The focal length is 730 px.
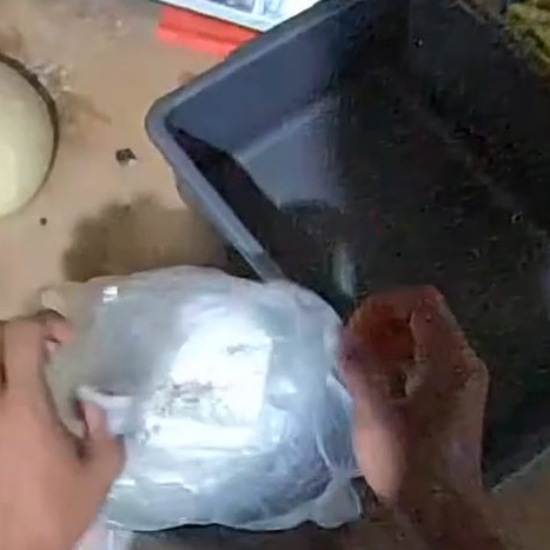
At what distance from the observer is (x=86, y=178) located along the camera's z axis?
2.352ft

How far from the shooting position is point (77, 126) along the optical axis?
74.0cm

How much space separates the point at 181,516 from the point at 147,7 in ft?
1.841

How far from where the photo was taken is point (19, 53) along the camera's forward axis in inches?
30.06

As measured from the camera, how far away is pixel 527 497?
0.686 m

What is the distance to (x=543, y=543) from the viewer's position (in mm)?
674

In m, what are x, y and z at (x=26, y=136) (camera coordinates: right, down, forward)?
(-0.241, -0.134, 0.678)

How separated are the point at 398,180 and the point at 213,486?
0.379 meters

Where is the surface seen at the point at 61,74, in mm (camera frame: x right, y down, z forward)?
(-228, -212, 755)

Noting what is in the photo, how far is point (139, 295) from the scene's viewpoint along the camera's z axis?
0.486m

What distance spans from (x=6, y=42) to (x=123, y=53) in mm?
130

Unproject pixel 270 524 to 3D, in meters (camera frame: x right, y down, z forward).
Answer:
(-0.006, 0.164, 0.482)

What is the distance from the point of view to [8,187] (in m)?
0.673

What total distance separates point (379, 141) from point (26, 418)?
0.474 metres

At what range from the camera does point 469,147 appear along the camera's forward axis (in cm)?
71.3

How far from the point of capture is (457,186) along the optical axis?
2.384ft
